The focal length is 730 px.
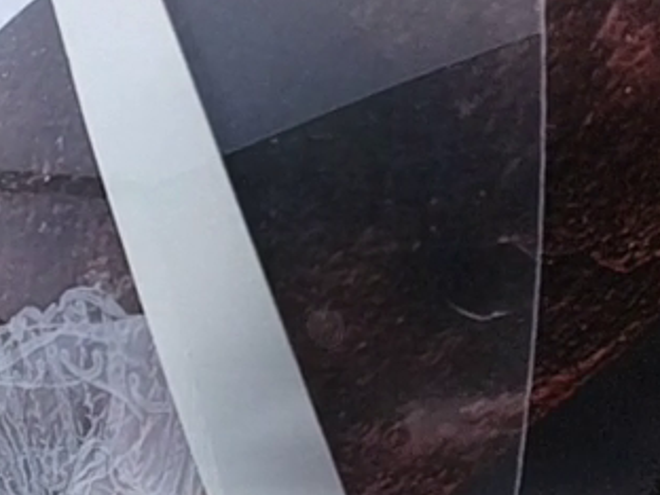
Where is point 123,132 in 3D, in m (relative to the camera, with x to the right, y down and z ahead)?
(-0.037, -0.021, 0.125)

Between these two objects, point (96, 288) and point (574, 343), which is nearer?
point (574, 343)

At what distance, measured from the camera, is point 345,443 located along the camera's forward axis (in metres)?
0.103

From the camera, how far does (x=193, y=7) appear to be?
11.8 cm

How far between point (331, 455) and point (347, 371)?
0.013 meters

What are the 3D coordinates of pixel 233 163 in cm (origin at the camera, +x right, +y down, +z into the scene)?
(-1.5, -1.3, 11.3)

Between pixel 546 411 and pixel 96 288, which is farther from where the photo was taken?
pixel 96 288

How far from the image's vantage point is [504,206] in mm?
92

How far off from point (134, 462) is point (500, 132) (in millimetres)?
86

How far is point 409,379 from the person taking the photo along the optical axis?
0.098 metres

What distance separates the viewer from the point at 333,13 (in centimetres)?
10.5

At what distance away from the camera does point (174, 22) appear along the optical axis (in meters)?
0.120

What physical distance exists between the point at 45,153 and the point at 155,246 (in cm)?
3.6

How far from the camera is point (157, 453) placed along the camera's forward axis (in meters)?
0.122

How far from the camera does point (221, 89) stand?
0.114 metres

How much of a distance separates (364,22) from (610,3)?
0.116 ft

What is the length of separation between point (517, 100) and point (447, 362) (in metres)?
0.036

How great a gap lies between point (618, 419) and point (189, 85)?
8.4 cm

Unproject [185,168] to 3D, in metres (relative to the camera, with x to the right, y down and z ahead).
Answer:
(-0.024, -0.013, 0.118)

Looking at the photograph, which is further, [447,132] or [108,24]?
[108,24]

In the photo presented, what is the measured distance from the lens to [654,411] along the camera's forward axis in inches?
3.23
